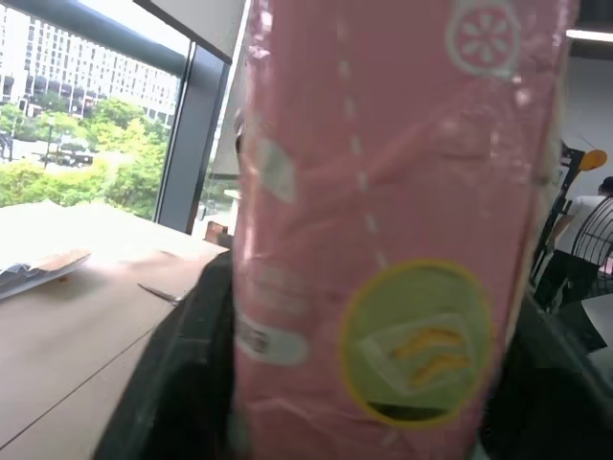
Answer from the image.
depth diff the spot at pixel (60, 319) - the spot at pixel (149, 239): -336 millimeters
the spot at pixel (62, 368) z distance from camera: 375 millimeters
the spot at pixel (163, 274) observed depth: 639 millimeters
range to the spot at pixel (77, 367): 382 millimeters
